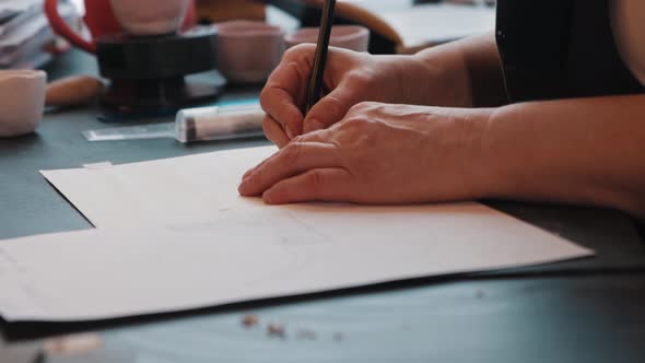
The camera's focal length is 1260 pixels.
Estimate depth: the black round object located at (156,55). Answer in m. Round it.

~1.2 metres

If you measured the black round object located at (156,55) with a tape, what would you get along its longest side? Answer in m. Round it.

~0.1 metres

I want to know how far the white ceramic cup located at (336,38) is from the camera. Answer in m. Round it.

~1.2 metres

